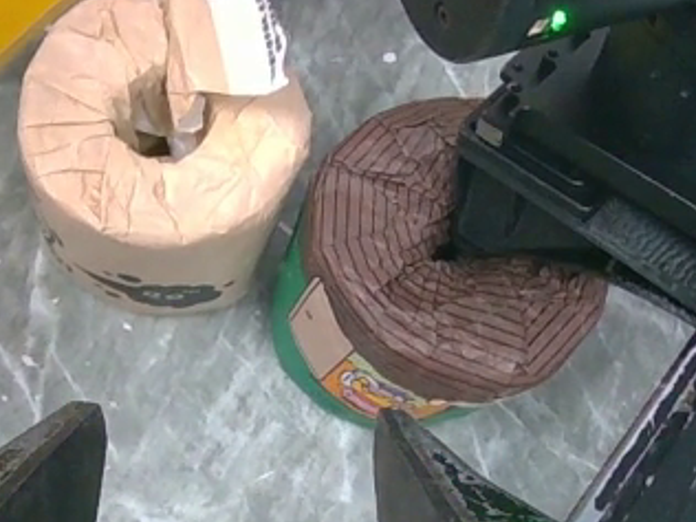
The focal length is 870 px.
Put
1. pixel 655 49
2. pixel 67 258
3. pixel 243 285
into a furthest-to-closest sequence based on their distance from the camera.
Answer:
pixel 243 285
pixel 67 258
pixel 655 49

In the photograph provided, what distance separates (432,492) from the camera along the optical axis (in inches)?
4.38

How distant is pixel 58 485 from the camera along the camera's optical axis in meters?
0.119

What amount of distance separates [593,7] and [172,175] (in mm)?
181

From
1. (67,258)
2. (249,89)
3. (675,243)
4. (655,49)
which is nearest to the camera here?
(655,49)

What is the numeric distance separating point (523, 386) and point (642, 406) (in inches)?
6.59

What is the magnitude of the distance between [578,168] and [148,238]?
14.8cm

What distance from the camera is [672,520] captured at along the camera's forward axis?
1.442 ft

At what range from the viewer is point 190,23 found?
32.2 cm

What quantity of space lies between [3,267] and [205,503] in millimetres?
149

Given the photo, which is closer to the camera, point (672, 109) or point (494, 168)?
point (672, 109)

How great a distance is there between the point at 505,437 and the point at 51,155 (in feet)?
0.847

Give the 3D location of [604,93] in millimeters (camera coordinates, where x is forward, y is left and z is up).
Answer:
(260, -73, 48)

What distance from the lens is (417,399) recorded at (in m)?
0.344

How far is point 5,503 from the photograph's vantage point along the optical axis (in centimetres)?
9.7

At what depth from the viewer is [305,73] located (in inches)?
18.72

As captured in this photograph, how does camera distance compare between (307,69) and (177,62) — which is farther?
(307,69)

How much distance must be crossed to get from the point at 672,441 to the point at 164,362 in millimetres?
265

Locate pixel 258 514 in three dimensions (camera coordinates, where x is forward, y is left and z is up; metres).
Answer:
(0.395, 0.042, -0.119)

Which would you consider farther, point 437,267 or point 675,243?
point 437,267

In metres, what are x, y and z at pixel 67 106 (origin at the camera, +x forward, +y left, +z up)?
(0.316, 0.104, 0.057)

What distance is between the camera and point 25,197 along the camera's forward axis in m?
0.417

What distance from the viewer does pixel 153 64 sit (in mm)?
330
